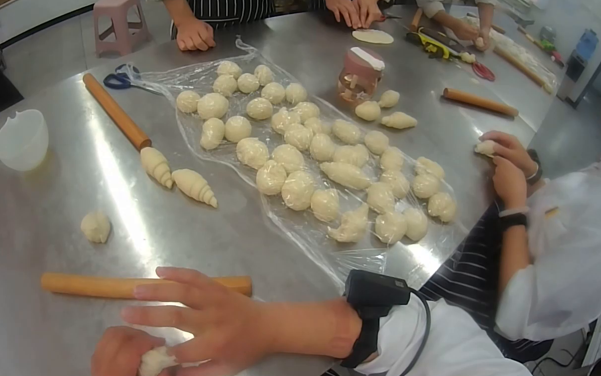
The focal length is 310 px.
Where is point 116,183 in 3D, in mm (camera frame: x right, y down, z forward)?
(-288, -4, 415)

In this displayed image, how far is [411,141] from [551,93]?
1007 mm

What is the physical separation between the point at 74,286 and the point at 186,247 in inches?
6.74

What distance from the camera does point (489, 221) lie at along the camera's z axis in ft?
1.714

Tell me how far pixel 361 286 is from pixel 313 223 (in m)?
0.160

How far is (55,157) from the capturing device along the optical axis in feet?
1.356

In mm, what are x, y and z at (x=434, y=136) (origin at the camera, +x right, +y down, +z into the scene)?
(297, -108, 617)

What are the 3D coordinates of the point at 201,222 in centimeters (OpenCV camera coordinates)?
(-14.2, 5.1, 42.4)

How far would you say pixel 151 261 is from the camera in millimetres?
378

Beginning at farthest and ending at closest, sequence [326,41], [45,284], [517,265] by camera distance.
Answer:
[326,41] > [517,265] > [45,284]

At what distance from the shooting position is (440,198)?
487mm

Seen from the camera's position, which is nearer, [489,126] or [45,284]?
[45,284]

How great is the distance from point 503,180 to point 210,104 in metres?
0.600

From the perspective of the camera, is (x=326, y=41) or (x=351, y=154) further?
(x=326, y=41)

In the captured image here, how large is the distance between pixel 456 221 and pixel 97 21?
2283 mm

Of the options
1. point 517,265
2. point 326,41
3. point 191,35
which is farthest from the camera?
point 326,41

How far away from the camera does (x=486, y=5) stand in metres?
0.969

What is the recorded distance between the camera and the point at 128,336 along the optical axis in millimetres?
237

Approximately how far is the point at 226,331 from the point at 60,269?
290 mm

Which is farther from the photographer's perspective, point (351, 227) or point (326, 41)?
point (326, 41)

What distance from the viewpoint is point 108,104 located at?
1.606 ft

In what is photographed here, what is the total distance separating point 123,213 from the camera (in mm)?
396

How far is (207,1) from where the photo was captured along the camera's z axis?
2.236 ft
